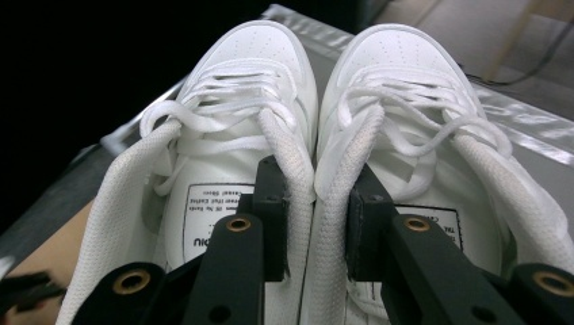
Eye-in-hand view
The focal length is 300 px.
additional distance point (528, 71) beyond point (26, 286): 999 mm
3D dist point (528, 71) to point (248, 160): 1701 mm
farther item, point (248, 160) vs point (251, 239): Point (248, 160)
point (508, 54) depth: 1403 mm
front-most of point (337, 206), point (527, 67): Point (337, 206)
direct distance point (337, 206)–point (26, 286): 427 mm
